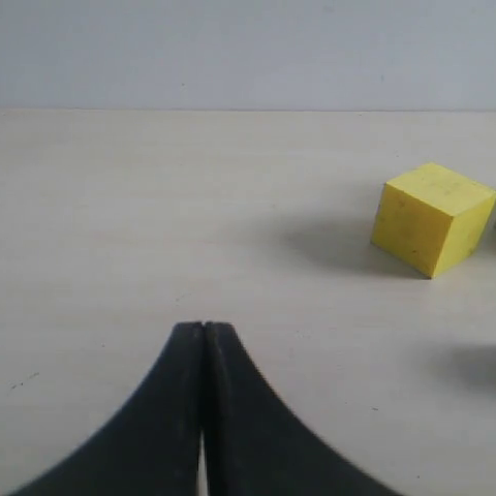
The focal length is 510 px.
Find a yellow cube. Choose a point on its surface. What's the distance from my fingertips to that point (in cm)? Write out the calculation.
Where the fingertips would meet: at (209, 360), depth: about 12.0 cm
Yellow cube: at (433, 216), depth: about 37.5 cm
Ahead = object depth - fingertip depth = 37.5 - 12.0 = 25.5 cm
Right of the fingertips: about 16.7 cm
Down from the fingertips: about -3.8 cm
Total distance = sqrt(ahead^2 + right^2 + down^2) = sqrt(25.5^2 + 16.7^2 + (-3.8)^2) = 30.7 cm
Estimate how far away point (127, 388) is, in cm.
31.5
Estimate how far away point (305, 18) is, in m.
0.599
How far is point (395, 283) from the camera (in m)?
0.395
